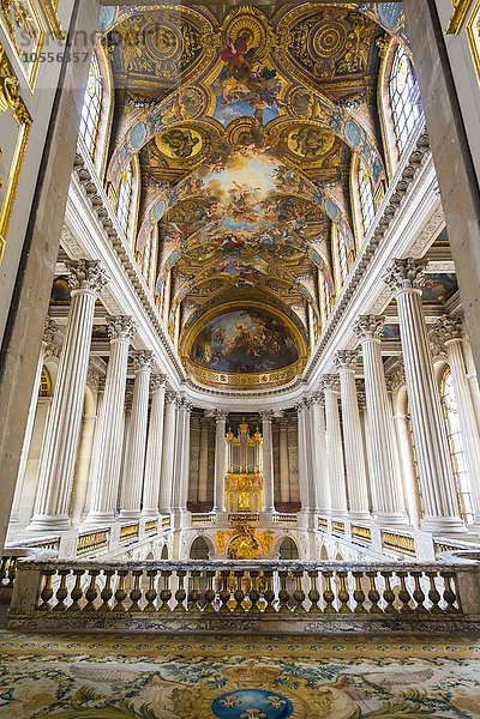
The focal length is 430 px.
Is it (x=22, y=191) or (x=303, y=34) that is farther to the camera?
(x=303, y=34)

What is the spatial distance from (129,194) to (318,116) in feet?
21.7

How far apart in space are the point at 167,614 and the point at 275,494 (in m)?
23.4

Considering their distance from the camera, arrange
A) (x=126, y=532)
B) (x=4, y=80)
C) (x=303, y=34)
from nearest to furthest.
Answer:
1. (x=4, y=80)
2. (x=303, y=34)
3. (x=126, y=532)

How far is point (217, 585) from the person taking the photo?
5.70 m

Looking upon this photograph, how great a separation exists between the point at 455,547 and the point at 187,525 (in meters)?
17.2

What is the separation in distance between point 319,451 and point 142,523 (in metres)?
10.2

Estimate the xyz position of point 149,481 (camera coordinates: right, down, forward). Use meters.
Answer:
(-4.00, 5.37, 19.06)

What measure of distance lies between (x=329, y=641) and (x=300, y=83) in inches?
536

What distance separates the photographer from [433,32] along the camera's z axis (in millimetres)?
4535

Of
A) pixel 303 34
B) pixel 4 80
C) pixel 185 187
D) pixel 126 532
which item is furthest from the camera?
pixel 185 187

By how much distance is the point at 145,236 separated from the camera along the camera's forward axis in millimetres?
16016

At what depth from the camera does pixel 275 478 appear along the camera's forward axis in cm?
2764

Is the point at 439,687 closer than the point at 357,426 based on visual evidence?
Yes

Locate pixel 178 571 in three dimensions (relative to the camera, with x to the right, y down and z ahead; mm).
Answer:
(-724, 2482, 5062)

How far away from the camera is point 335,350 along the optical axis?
59.0ft

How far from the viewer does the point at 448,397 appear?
1656cm

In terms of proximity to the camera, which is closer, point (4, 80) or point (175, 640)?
point (4, 80)

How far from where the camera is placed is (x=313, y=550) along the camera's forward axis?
21.3 m

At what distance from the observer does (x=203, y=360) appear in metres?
27.1

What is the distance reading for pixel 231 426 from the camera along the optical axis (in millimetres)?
29125

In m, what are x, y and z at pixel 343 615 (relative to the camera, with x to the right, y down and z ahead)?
(1.17, 2.90, 4.88)

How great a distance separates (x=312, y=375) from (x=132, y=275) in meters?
12.0
